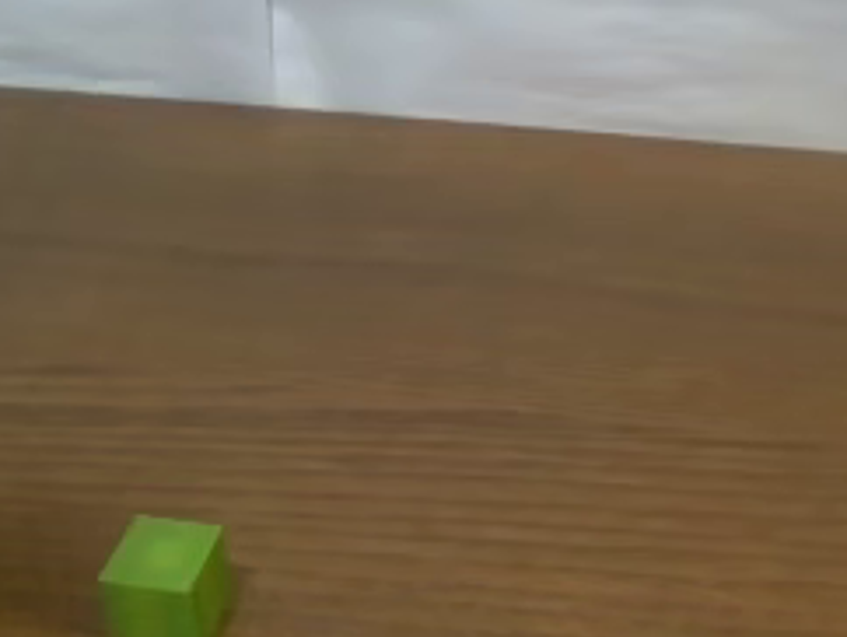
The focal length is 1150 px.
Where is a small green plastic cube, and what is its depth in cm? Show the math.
Location: (162, 579)
Opposite edges: (99, 578), (227, 594)
Apparent span = √((227 − 99)² + (594 − 578)²) = 129 px
Real span ≈ 3.5 cm
Distance = focal length × real span / apparent span = 1150 × 3.5 / 129 = 31.2 cm
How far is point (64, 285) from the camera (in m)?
0.488
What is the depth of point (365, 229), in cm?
53.6
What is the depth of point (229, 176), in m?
0.580
